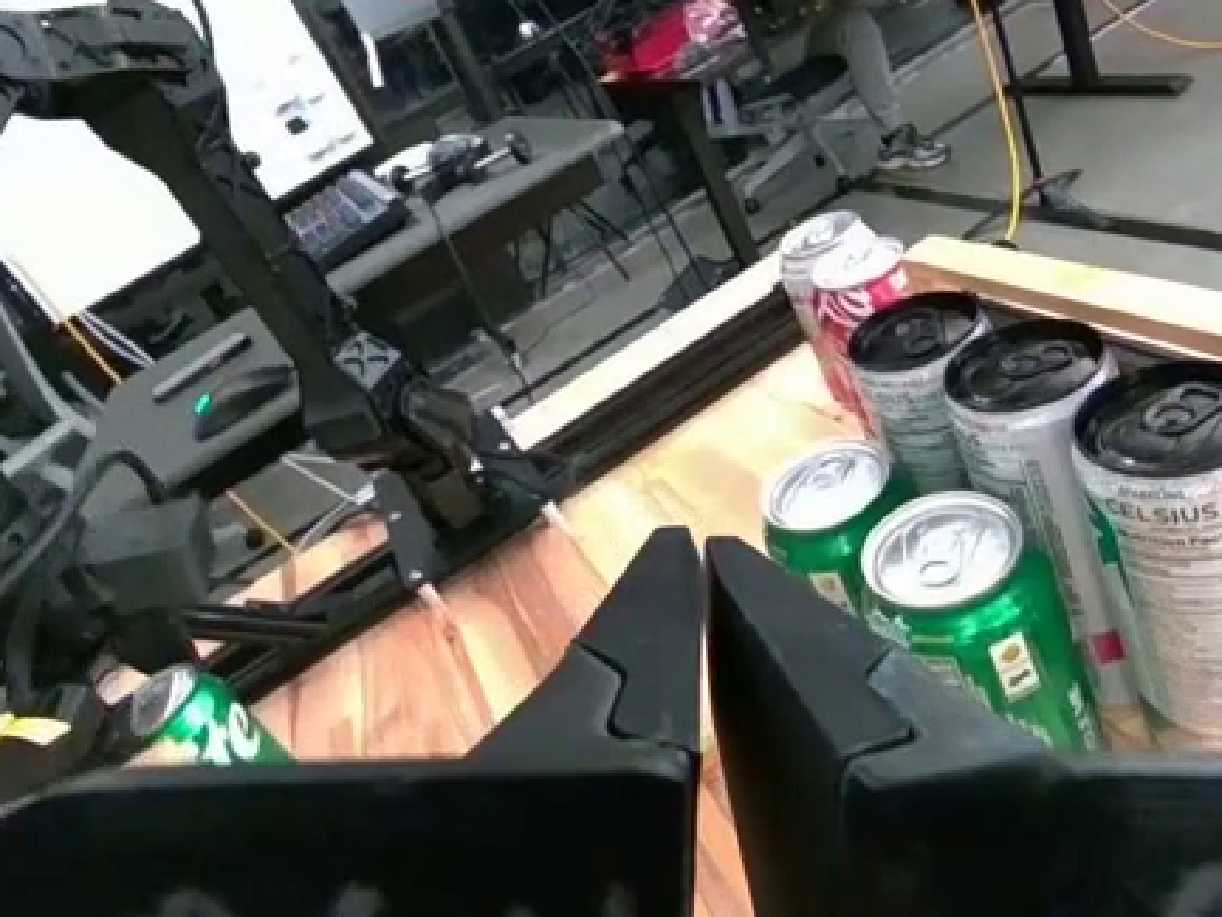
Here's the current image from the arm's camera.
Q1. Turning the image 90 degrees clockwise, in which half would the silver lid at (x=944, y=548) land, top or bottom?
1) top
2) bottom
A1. 2) bottom

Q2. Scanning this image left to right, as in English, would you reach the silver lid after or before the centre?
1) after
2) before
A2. 1) after

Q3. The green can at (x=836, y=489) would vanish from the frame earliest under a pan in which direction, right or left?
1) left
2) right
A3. 1) left

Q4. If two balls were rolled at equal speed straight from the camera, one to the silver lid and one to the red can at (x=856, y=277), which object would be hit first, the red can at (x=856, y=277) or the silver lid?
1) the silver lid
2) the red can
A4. 1) the silver lid

